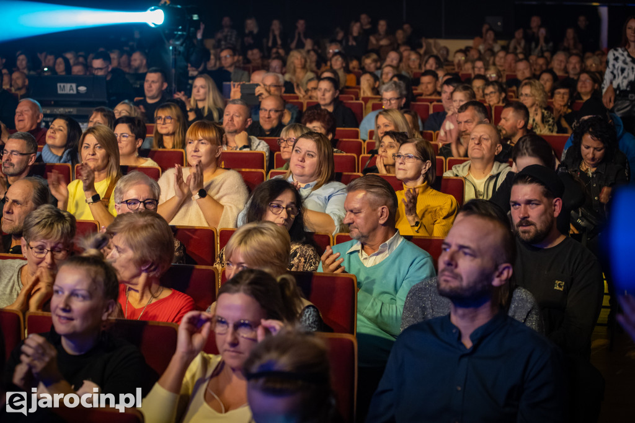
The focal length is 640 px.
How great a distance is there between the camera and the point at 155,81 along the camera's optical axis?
6.20m

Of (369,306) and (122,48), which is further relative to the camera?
(122,48)

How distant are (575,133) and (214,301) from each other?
2.50 m

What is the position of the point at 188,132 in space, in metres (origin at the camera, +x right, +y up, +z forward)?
(-0.75, 0.46, 3.73)

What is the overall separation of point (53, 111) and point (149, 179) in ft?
14.4

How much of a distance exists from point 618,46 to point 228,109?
11.2 ft

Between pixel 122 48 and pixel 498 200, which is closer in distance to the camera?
pixel 498 200

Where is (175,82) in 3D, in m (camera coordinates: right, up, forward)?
(-1.63, 1.48, 7.34)

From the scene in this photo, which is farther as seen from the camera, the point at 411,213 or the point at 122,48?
the point at 122,48

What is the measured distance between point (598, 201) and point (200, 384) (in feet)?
9.25

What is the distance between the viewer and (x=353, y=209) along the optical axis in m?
2.48

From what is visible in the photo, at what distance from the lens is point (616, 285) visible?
11.1ft

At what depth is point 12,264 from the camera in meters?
2.49

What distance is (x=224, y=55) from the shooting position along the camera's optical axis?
880cm

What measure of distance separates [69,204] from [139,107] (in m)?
2.81

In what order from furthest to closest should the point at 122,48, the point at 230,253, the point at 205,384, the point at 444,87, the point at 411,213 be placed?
1. the point at 122,48
2. the point at 444,87
3. the point at 411,213
4. the point at 230,253
5. the point at 205,384

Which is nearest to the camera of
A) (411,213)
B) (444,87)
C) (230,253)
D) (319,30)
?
(230,253)

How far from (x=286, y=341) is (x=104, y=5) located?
36.0ft

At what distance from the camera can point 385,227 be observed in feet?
8.09

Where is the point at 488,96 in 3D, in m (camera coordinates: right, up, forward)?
(1.74, 1.17, 6.52)

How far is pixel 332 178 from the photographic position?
137 inches

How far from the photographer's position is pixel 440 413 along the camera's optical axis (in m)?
1.56

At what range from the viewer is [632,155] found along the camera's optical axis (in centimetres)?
441
